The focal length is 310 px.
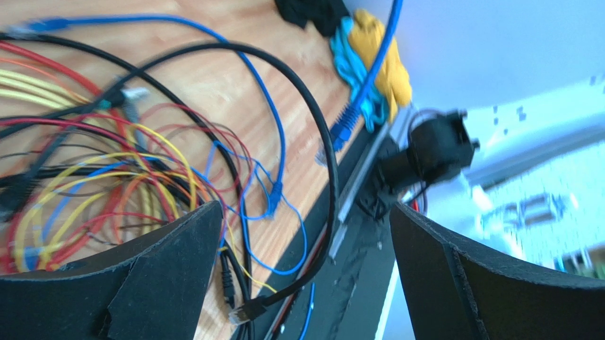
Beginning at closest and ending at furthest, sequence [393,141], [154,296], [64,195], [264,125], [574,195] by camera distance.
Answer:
1. [154,296]
2. [64,195]
3. [264,125]
4. [393,141]
5. [574,195]

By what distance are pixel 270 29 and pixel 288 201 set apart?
0.29 metres

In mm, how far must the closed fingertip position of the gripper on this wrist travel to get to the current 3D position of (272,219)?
198

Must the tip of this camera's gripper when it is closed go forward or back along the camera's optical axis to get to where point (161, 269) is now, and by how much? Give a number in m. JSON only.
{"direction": "back", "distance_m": 0.060}

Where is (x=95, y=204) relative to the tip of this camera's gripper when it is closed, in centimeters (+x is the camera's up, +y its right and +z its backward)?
(-0.5, -16.0, -8.2)

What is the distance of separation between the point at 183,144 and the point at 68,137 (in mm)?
92

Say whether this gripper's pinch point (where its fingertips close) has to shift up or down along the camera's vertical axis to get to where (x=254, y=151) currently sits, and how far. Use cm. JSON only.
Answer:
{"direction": "up", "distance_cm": 4.4}

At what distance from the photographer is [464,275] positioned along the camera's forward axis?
7.9cm

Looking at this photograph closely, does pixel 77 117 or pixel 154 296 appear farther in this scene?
pixel 77 117

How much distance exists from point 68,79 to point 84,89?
0.044 feet

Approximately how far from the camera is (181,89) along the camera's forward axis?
0.33 m

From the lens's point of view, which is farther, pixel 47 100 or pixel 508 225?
pixel 508 225

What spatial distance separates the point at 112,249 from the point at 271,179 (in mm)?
275

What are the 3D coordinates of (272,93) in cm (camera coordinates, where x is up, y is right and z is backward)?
(10.9, -4.8, -42.4)

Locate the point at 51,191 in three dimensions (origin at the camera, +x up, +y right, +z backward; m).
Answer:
(-0.013, -0.183, -0.217)

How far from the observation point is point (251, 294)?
286 millimetres

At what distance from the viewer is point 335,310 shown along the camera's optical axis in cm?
34.6

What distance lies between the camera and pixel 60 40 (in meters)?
0.26

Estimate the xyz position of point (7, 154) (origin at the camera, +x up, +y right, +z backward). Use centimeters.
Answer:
(1.3, -20.7, -21.0)

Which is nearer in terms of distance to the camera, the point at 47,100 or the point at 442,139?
the point at 47,100

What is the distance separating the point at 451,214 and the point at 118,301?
67.9 centimetres

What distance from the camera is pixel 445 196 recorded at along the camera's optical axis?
665mm

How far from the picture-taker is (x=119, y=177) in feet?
0.82

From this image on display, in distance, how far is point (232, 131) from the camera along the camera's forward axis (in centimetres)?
35.2

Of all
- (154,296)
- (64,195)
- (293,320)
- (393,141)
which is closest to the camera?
(154,296)

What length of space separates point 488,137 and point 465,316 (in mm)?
379

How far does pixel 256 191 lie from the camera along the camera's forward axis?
1.121 feet
